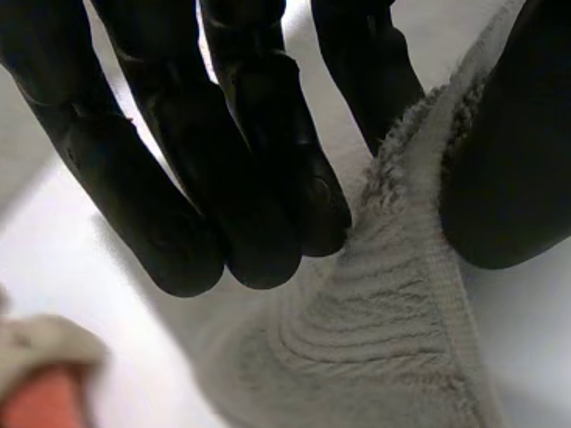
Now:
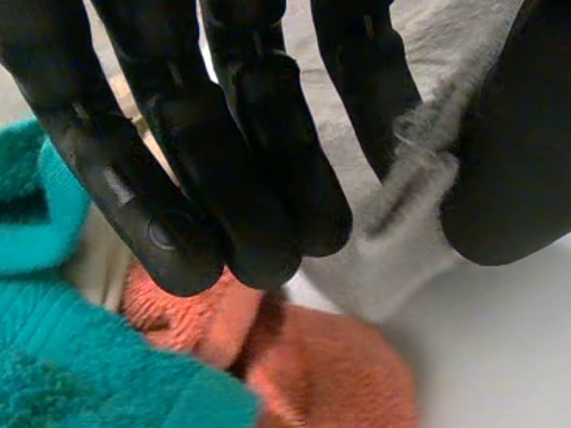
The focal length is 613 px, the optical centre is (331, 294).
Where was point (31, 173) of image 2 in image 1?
out of view
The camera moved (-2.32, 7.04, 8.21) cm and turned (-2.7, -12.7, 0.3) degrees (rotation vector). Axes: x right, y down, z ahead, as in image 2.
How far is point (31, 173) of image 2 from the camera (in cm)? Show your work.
Match in image 1: out of view, so can't triangulate
Depth by eye: about 18.3 cm
